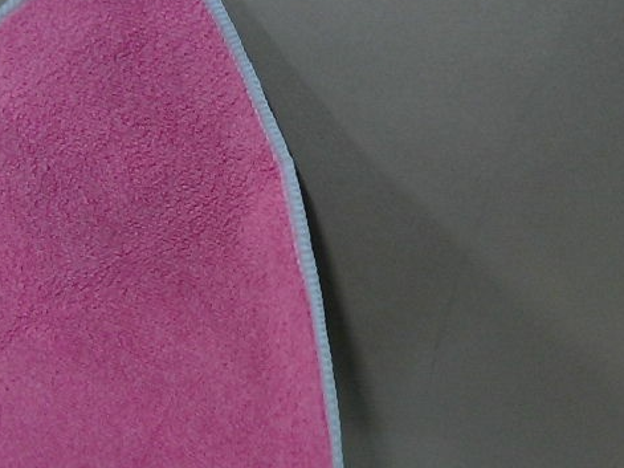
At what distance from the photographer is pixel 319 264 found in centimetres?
22.4

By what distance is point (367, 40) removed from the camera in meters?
0.21

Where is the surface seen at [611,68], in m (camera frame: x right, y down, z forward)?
(0.095, -0.053, 0.195)

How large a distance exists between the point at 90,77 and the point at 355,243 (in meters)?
0.12

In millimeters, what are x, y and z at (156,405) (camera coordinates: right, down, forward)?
(-61, 67, 239)

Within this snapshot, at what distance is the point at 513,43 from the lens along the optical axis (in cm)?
20.1

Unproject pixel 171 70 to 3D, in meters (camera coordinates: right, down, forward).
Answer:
(-0.053, -0.062, 0.229)

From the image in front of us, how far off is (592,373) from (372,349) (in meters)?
0.07

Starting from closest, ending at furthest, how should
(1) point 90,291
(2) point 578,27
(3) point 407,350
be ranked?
(2) point 578,27
(3) point 407,350
(1) point 90,291

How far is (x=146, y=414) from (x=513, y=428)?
13.7 centimetres

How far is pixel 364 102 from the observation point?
21.5 cm

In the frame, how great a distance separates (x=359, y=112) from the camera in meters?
0.22

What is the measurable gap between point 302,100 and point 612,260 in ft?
0.38

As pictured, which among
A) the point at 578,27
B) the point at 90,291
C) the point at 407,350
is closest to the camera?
the point at 578,27

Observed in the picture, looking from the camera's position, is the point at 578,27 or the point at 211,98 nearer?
the point at 578,27

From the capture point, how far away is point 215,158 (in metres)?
0.23

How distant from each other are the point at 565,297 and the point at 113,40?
186 millimetres

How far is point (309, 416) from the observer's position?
22.0cm

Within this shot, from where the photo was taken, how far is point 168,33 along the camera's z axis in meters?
0.23

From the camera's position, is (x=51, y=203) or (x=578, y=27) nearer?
(x=578, y=27)

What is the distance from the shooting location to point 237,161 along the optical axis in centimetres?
22.7

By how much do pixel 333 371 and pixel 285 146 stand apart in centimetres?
8.4

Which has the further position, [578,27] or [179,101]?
[179,101]
